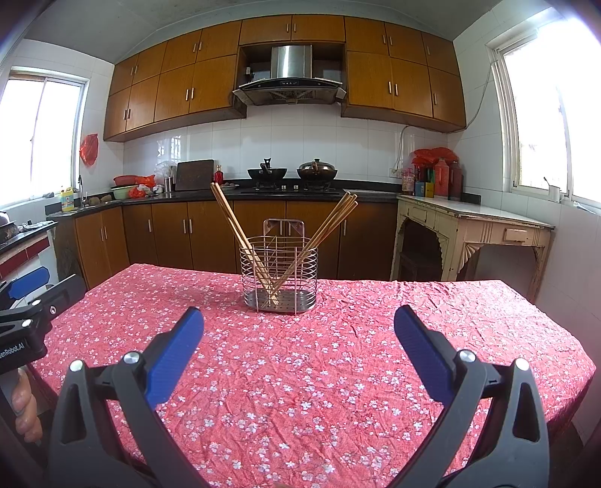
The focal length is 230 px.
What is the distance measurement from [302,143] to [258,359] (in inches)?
77.32

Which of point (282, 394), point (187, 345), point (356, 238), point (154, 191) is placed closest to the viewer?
point (187, 345)

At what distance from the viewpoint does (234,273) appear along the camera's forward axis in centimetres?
171.3

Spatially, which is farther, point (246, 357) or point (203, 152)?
point (203, 152)

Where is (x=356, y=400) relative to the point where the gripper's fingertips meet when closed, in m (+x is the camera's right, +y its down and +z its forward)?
(0.070, 0.157, 0.105)

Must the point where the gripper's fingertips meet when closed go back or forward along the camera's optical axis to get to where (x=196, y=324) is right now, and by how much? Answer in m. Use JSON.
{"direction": "back", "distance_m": 0.032}

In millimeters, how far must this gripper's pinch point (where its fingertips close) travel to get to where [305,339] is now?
259

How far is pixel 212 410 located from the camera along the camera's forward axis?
20.8 centimetres

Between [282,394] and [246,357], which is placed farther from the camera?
[246,357]

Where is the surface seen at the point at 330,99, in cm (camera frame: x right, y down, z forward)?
(26.4, -125.3, 169.1)

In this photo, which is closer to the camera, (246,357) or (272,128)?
(246,357)

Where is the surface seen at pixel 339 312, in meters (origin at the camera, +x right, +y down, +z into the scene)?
(0.079, 0.133, 0.442)

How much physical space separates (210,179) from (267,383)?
2064 millimetres

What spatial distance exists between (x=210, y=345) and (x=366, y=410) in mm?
250

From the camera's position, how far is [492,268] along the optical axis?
126.4 cm

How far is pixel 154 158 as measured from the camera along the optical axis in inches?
79.86

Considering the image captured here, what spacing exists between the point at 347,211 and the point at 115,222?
6.756ft

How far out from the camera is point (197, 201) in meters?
1.558

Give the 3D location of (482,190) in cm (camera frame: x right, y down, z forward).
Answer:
(145.9, -43.1, 137.4)

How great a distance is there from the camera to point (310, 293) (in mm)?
485

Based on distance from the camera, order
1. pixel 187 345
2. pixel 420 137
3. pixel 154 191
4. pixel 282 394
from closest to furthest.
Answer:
pixel 187 345 < pixel 282 394 < pixel 420 137 < pixel 154 191

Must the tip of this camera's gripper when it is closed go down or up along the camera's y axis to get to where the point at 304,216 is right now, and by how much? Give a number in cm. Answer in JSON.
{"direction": "up", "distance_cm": 23.2}

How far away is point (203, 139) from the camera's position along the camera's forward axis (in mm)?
1966

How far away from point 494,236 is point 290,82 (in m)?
1.613

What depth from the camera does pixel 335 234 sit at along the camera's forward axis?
1.578m

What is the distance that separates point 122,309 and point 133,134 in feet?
7.731

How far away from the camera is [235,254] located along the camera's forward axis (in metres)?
1.663
